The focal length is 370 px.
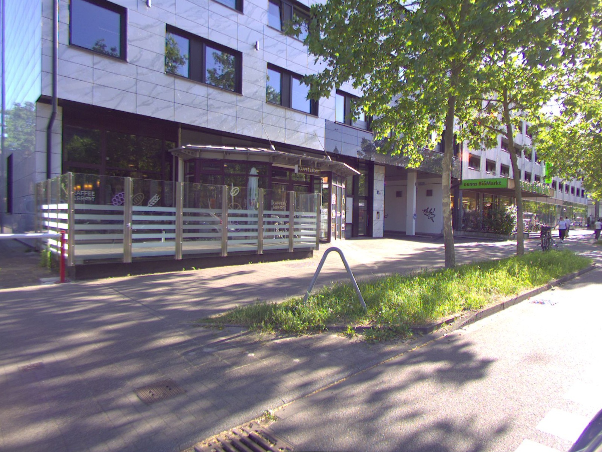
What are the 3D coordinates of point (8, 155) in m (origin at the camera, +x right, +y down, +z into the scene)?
(-12.49, -2.92, 16.44)

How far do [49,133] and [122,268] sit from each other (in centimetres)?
537

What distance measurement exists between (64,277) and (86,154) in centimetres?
724

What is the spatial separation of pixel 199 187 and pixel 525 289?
34.6 feet

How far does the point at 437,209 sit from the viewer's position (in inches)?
1113

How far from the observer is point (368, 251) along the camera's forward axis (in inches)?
549

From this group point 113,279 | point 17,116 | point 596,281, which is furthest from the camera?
point 17,116

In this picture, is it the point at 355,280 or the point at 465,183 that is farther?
the point at 465,183

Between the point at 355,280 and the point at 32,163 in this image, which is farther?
the point at 32,163

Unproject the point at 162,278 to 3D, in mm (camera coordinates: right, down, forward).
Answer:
(-2910, 1060, 8005)

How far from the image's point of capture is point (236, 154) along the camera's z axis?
13.8 metres

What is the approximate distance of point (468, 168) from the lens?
109 ft

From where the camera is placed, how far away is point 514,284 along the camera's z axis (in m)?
7.39

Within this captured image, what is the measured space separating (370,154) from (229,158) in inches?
348

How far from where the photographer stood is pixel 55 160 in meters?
11.2

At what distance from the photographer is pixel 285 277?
8306 millimetres

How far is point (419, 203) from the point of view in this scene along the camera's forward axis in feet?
96.3

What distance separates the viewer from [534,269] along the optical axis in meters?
8.95

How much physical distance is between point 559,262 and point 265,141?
11.8 meters

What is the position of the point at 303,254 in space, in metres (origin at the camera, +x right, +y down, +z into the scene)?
(0.08, 0.87, 12.07)

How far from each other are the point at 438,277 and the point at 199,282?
15.4 ft

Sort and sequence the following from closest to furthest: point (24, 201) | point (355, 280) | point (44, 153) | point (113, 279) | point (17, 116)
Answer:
1. point (355, 280)
2. point (113, 279)
3. point (44, 153)
4. point (24, 201)
5. point (17, 116)

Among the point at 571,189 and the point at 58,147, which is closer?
the point at 58,147
